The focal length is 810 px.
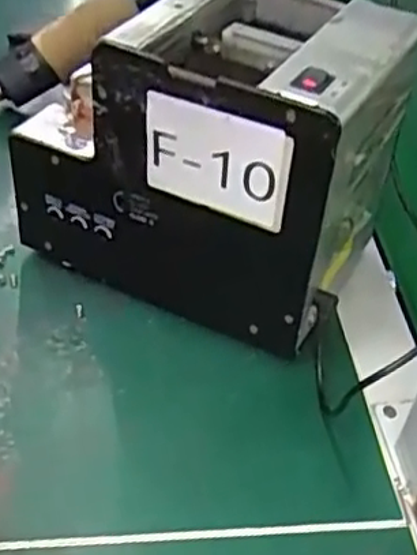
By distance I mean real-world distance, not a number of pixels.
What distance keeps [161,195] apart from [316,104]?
3.84 inches

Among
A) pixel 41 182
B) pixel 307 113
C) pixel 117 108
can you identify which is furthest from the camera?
pixel 41 182

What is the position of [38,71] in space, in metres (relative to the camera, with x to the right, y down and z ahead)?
(-0.120, -0.143, 0.596)

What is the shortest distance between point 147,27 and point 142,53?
22 millimetres

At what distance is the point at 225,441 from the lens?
15.85 inches

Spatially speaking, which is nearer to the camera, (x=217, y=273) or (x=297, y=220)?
(x=297, y=220)

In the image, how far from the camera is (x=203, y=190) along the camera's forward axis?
1.328 ft

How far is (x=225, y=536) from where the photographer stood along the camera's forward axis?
14.19 inches

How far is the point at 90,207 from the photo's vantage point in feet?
1.474

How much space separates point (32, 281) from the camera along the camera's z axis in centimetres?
48.3

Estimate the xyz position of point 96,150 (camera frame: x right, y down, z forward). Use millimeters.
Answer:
(-58, -64, 427)

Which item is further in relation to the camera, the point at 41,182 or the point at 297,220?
the point at 41,182

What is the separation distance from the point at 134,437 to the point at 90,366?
0.172ft

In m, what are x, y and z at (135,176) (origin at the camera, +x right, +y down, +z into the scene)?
(-0.037, -0.050, 0.423)

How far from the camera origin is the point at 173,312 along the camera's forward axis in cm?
46.3

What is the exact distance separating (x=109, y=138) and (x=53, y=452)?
159mm

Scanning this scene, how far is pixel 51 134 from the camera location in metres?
0.458

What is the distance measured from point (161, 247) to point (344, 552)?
0.613ft

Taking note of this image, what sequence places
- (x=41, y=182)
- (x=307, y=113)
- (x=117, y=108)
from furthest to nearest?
1. (x=41, y=182)
2. (x=117, y=108)
3. (x=307, y=113)

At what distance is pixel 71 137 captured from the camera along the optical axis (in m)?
0.451

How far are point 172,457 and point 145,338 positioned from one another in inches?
3.20

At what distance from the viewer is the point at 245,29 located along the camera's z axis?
1.498ft
